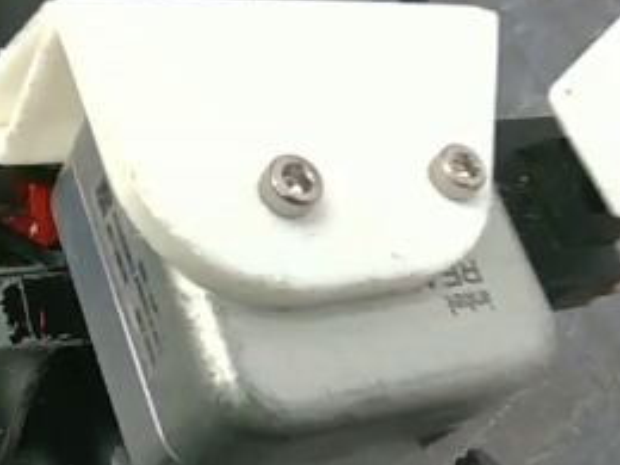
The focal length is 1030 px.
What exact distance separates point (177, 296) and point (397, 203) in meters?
0.023

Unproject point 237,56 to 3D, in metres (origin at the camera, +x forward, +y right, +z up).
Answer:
(0.100, -0.007, 0.016)

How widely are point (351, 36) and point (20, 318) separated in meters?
0.060

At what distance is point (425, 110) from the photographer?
106mm

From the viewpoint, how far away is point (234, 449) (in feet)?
0.304

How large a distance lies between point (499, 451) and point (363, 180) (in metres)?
0.295

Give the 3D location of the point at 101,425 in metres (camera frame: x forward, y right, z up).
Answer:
(0.212, -0.043, -0.040)

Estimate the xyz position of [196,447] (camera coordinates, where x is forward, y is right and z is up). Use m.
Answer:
(0.094, -0.010, -0.020)

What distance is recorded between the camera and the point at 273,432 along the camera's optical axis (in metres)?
0.090

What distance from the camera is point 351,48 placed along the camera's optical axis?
0.106m

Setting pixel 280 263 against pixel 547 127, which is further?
pixel 547 127

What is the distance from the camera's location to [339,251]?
0.094 m

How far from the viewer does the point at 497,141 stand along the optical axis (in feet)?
0.377

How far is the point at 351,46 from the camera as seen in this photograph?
106 mm

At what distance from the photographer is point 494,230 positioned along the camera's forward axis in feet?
0.343

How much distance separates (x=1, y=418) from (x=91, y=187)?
102 millimetres

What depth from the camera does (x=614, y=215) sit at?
113 mm

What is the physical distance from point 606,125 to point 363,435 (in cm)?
4.1

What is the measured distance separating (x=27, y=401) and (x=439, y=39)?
0.117m
